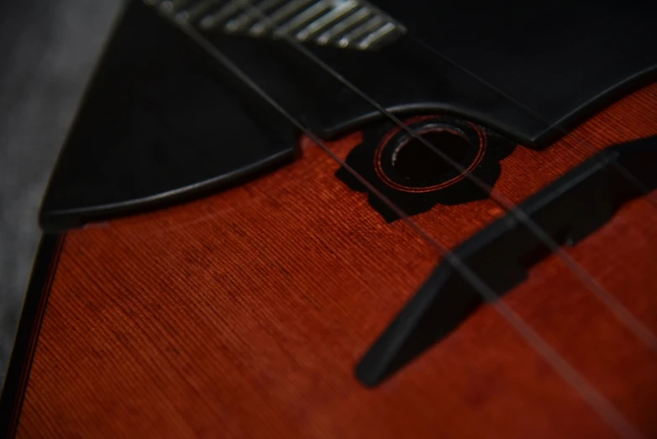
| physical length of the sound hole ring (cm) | 2.6 |
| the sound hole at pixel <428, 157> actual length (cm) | 1.8 |
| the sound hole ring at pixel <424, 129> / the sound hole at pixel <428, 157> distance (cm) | 0.7 |
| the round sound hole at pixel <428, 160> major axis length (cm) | 2.7 |
